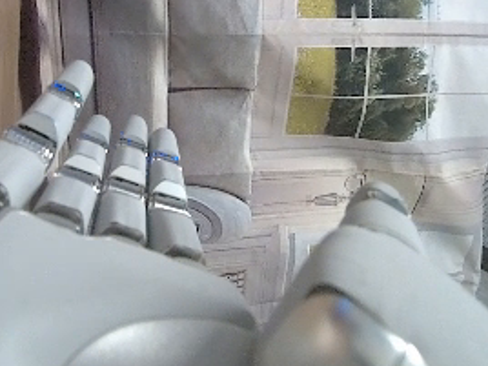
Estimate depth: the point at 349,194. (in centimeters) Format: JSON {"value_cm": 81.2}
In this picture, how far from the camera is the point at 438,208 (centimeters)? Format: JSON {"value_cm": 84.7}
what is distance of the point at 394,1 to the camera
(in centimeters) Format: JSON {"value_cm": 69.7}
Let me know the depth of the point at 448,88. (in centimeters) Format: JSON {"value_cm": 77.3}
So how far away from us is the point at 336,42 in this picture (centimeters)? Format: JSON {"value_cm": 67.7}
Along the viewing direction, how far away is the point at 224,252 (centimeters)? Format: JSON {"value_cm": 72.2}
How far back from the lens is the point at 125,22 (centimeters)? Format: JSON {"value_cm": 60.5}
